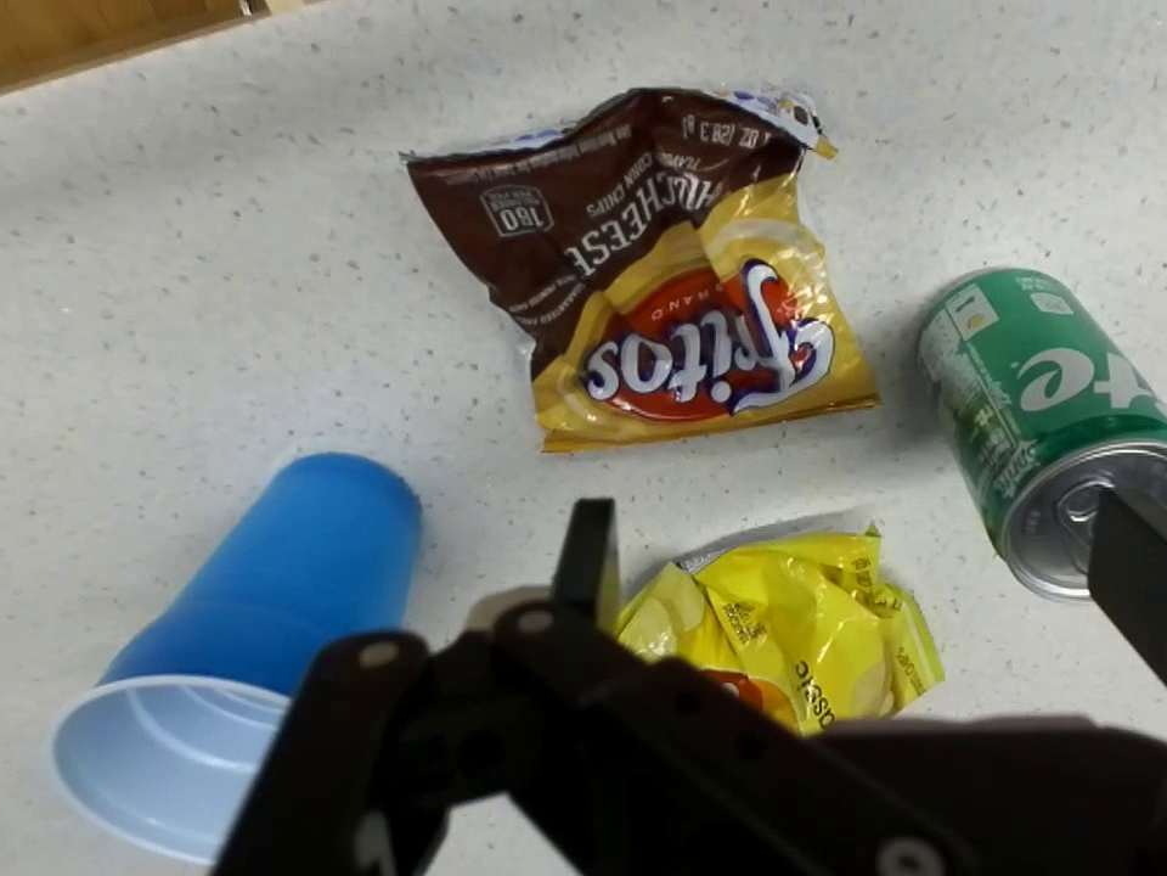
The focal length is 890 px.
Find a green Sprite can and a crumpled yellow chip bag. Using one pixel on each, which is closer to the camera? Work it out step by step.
Green Sprite can: pixel (1039, 377), depth: about 23.9 cm
Crumpled yellow chip bag: pixel (810, 627), depth: about 34.2 cm
Compare the depths: 23.9 < 34.2
Answer: green Sprite can
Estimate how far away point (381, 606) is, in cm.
29.1
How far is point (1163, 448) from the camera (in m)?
0.214
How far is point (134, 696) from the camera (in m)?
0.274
